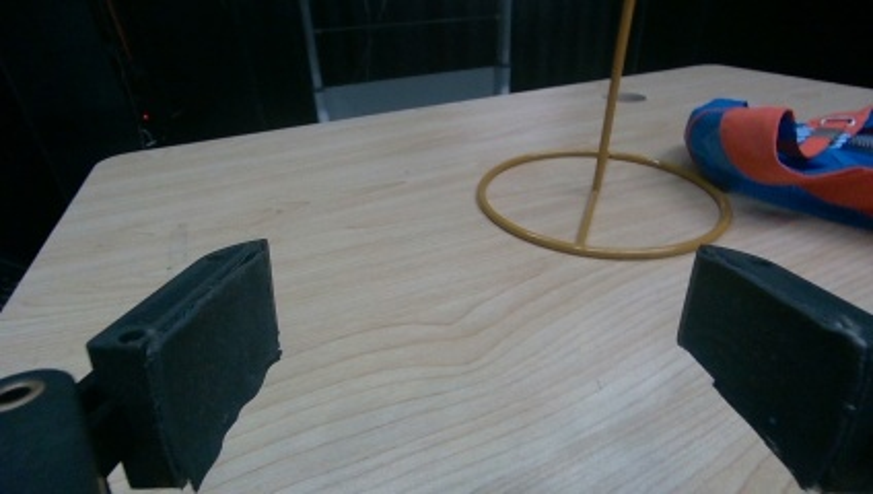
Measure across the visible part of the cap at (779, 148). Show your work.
Actual span ≈ 6.2 cm
Opposite edges: (776, 205), (782, 108)
Span in pixels = √((782 - 776)² + (205 - 108)²) = 97 px
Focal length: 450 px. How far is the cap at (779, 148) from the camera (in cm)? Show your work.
Distance from the camera = focal length × actual span / span in pixels = 450 × 6.2 / 97 = 28.8 cm
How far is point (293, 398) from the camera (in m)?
0.170
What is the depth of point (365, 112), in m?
1.781
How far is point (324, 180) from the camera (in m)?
0.354
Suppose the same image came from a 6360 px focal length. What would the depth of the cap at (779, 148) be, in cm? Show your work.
Distance from the camera = focal length × actual span / span in pixels = 6360 × 6.2 / 97 = 406.5 cm
